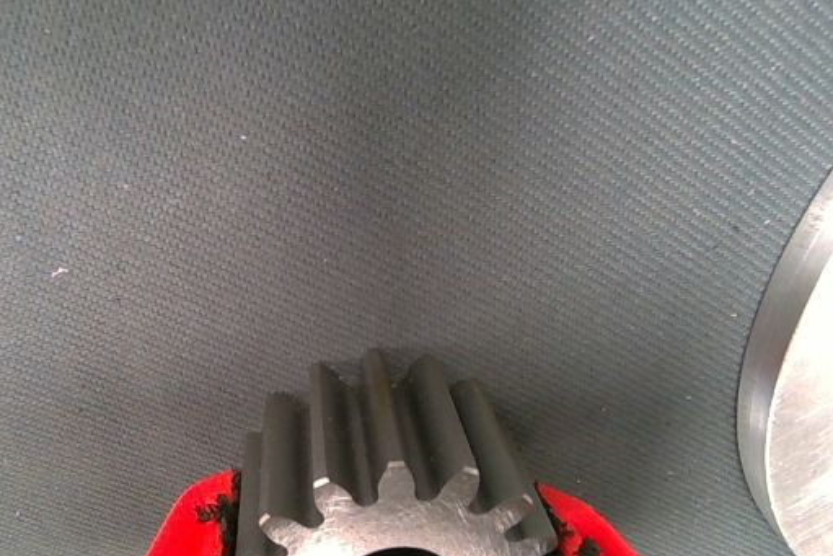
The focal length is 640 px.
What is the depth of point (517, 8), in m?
0.07
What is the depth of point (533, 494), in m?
0.08
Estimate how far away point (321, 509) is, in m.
0.07
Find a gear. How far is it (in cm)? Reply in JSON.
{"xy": [395, 522], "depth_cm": 7.5}
